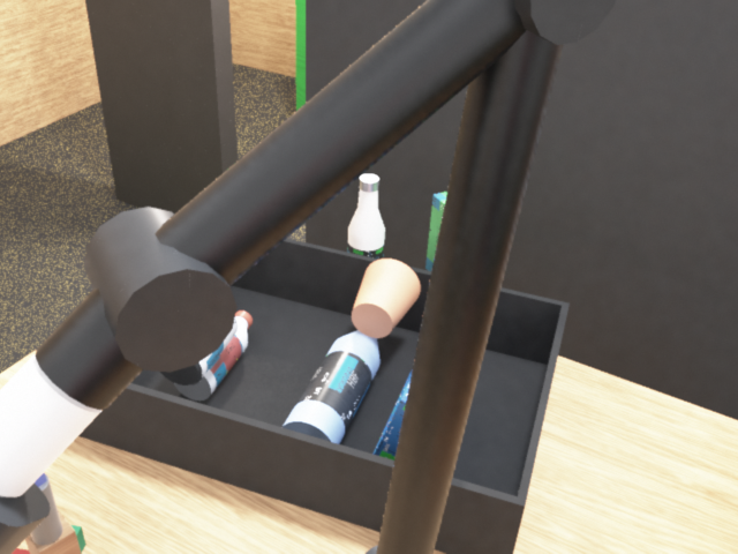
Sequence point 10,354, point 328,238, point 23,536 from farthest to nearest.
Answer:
point 10,354
point 328,238
point 23,536

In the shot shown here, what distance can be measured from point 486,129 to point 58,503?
2.502ft

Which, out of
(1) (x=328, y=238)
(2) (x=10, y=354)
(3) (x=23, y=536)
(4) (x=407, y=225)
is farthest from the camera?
(2) (x=10, y=354)

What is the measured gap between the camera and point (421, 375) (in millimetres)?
563

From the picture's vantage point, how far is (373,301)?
1095mm

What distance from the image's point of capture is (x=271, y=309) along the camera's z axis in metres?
1.282

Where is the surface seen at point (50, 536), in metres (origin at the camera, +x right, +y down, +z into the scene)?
(-0.321, 0.261, 0.771)

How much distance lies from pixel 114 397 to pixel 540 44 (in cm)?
30.9

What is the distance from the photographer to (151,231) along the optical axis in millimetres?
418

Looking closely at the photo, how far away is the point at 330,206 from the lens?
5.825 feet

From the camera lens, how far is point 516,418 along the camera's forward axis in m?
1.097

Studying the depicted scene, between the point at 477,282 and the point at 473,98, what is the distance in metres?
0.123

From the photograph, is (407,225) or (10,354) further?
(10,354)

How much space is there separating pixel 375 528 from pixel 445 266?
1.714ft

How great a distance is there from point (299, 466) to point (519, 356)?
44.8 centimetres

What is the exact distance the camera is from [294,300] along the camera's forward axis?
1.303m

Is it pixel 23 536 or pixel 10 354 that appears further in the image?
pixel 10 354

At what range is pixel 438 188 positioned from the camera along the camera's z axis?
160.4cm

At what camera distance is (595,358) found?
5.298 ft

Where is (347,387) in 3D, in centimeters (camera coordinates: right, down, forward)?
(-2.9, 15.0, 103.4)

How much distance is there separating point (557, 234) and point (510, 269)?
0.140m

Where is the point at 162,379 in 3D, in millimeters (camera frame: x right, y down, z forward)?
(-306, 151, 1130)
